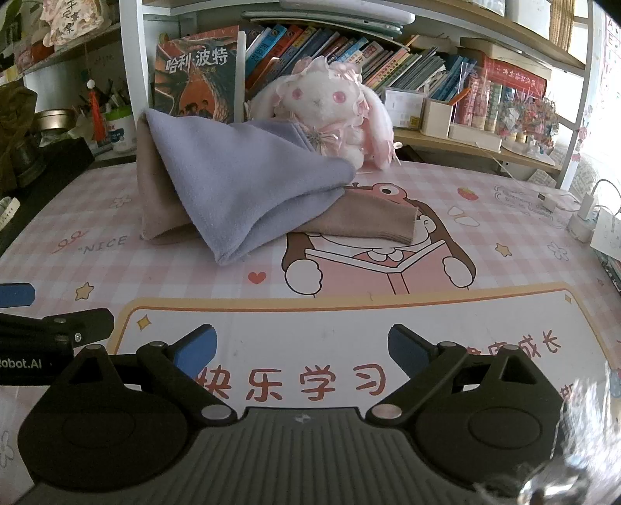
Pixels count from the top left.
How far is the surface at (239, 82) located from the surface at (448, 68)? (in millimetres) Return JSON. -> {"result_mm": 412}
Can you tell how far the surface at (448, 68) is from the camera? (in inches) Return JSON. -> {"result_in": 17.1}
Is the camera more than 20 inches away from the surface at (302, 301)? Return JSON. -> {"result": false}
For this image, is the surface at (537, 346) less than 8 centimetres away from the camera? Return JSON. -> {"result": false}
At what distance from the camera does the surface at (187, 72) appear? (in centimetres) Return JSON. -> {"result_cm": 37.6}
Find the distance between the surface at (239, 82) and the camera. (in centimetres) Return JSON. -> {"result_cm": 38.6}
